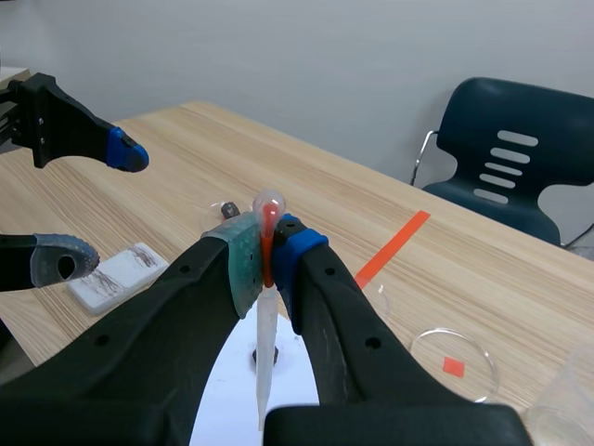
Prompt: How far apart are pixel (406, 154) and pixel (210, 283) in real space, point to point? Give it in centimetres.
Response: 126.8 centimetres

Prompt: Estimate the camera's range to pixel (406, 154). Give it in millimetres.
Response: 1270 millimetres

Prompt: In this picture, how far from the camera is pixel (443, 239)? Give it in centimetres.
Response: 56.1 centimetres

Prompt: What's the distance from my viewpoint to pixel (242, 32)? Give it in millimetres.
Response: 1101 millimetres

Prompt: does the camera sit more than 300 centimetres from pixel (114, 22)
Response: no

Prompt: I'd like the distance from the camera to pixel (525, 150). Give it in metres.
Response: 1.071 metres

